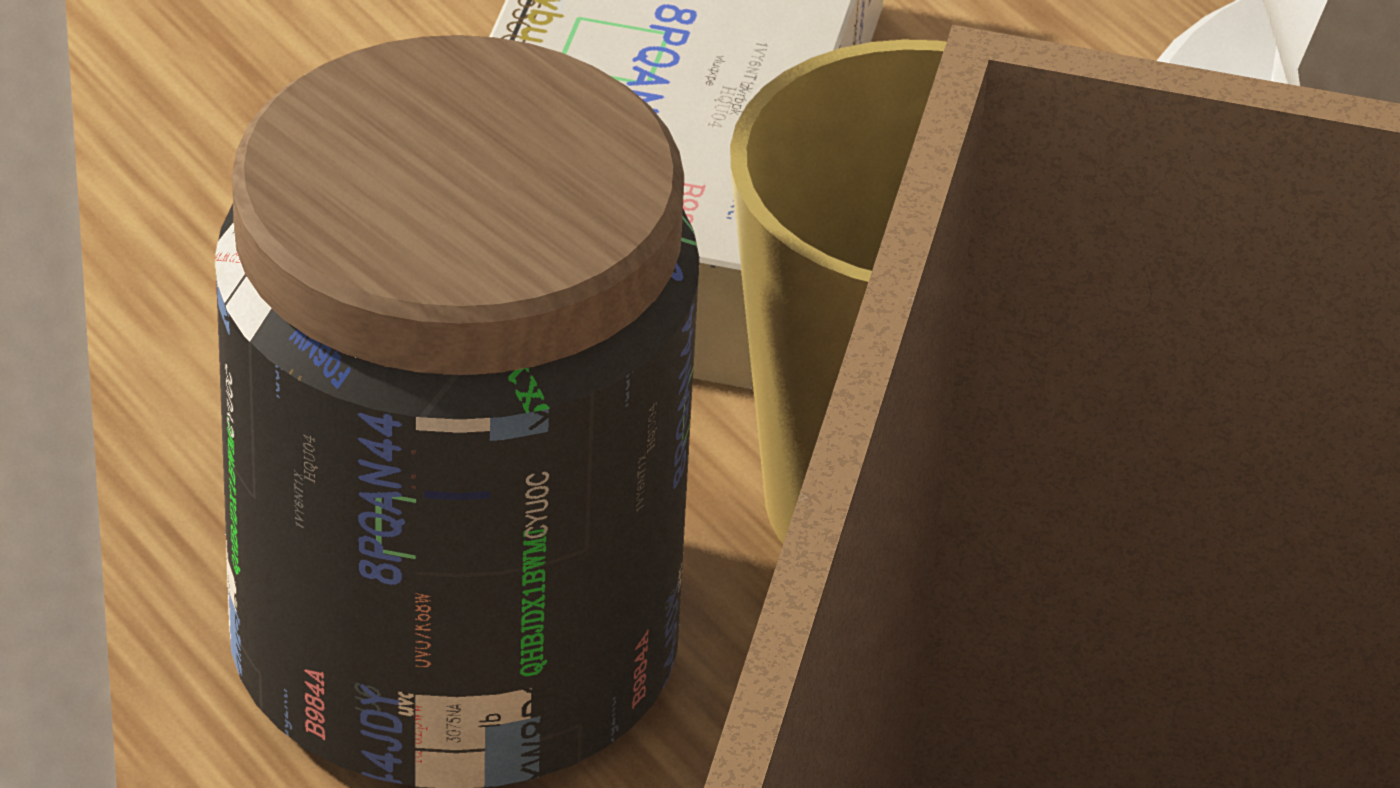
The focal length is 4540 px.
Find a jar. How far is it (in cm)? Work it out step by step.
Pixel: (456, 409)
Endpoints: (221, 411), (690, 411)
Span in the image = 690 - 221 = 469 px
True span ≈ 8.0 cm
Depth = focal length · true span / span in the image = 4540 · 8.0 / 469 = 77.4 cm
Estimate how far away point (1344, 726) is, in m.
0.771
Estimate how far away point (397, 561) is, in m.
0.766
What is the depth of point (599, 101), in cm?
77.4
